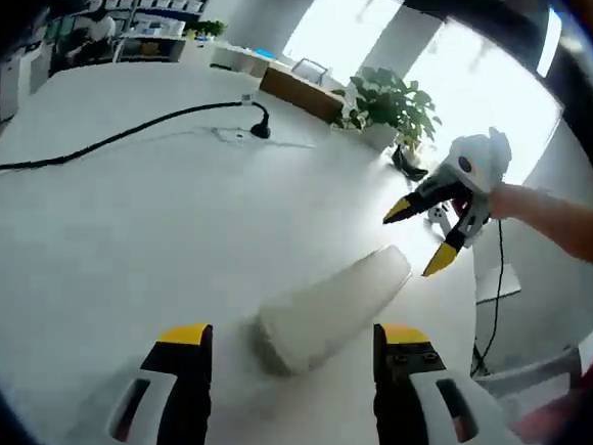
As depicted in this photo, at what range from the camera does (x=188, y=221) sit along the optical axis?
188 mm

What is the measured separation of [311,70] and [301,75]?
0.167m

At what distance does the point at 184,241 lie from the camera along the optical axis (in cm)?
17.2

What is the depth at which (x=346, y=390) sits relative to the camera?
14.4 centimetres

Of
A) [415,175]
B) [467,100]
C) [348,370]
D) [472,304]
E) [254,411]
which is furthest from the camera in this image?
[467,100]

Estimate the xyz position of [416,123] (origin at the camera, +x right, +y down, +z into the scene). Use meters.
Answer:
(0.499, -0.419, 0.737)

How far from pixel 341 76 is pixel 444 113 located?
160.6 cm

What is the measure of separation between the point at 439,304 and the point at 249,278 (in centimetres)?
34.0

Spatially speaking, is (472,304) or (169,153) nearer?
(169,153)

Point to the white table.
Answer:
(135, 225)

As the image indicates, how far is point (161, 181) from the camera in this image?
20.0 cm

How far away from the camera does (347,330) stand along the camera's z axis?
0.538ft

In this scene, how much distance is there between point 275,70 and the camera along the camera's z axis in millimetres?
622

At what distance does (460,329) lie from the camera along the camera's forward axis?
29.4cm

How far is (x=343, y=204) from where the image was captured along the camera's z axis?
358 mm

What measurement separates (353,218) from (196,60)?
2.720m

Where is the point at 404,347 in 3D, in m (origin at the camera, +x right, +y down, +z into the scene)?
(0.050, 0.058, 0.080)

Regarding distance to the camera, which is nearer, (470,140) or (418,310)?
(470,140)
